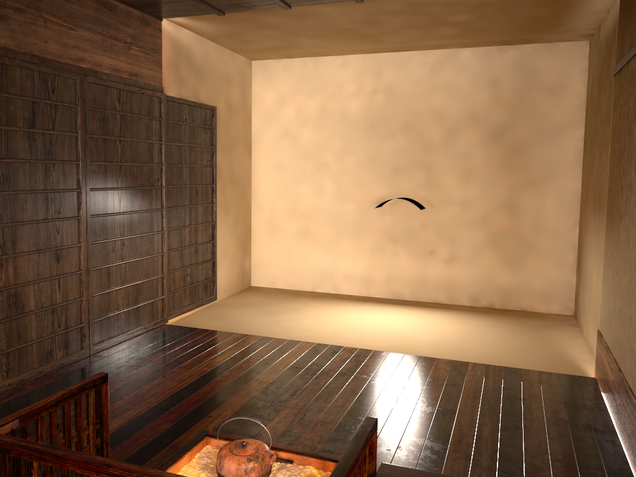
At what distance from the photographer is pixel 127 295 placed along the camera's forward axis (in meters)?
4.38

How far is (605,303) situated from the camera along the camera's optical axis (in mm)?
3535

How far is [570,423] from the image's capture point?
119 inches

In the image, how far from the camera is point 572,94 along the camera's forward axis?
5.27 meters

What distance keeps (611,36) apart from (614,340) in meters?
2.33

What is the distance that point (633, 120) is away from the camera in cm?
296

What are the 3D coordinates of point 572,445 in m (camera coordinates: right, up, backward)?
(1.28, -1.12, -2.77)

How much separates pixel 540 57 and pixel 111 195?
163 inches

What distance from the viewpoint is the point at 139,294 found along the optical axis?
14.8 ft

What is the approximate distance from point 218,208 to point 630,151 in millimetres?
3921

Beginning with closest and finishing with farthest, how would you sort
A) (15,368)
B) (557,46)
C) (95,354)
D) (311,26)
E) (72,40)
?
(15,368) → (72,40) → (95,354) → (311,26) → (557,46)

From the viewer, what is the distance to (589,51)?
519 cm

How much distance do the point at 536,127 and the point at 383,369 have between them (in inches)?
119

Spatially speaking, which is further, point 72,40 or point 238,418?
point 72,40

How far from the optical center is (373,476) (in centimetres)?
190

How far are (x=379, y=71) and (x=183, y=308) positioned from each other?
10.4 ft

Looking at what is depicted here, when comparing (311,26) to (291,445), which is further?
(311,26)

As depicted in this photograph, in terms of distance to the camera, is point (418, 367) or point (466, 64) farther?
point (466, 64)

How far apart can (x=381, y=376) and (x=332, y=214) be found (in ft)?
9.02

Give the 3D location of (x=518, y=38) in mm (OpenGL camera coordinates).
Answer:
(1879, 1724, -5149)

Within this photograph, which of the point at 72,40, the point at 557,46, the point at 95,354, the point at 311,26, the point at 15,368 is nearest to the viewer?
the point at 15,368

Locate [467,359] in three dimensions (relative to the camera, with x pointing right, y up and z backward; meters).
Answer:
(1.14, -1.04, -4.19)

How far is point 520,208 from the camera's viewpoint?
5.51 m
